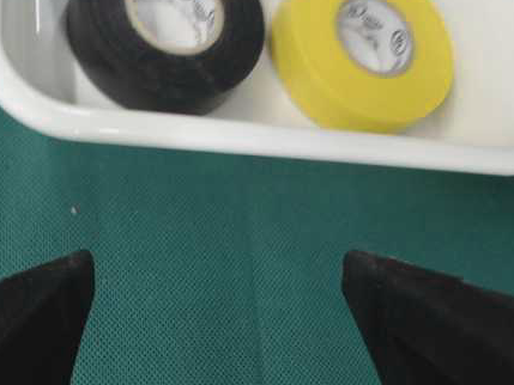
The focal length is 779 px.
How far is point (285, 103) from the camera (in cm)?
30.6
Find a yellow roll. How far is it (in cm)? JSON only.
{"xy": [308, 54], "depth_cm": 29.3}
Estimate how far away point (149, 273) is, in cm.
26.7
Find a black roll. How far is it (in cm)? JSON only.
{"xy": [104, 34], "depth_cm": 26.5}
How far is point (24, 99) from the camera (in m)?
0.224
